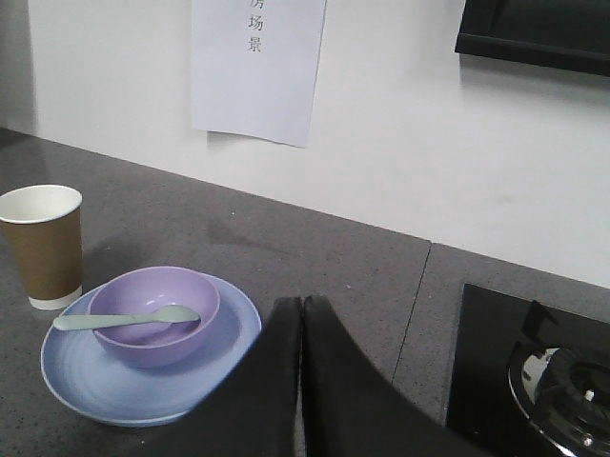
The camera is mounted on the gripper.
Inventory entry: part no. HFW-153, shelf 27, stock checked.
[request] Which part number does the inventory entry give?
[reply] Part no. HFW-153
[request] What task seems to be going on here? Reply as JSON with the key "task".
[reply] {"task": "probably handling or arranging tableware, such as a bowl, plate and utensil"}
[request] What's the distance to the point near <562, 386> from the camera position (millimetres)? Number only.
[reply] 477
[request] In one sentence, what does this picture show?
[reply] A purple bowl with a pale green utensil across it sits on a blue plate on a dark surface, with a brown cup to the left, a black object with a round shiny part to the right, and a white wall with a paper sheet behind.
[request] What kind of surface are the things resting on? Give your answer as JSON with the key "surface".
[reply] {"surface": "a dark grey countertop or tabletop"}
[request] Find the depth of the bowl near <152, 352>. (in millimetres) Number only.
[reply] 445
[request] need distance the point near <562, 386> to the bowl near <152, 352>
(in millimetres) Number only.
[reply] 403
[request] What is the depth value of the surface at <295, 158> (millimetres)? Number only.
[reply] 811
